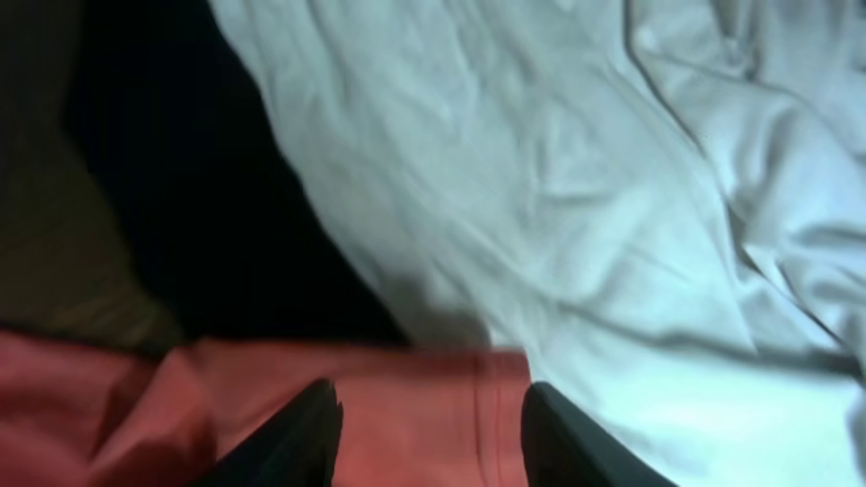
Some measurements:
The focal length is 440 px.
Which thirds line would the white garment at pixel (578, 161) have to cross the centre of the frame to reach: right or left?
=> left
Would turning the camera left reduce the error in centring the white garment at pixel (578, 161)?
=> no
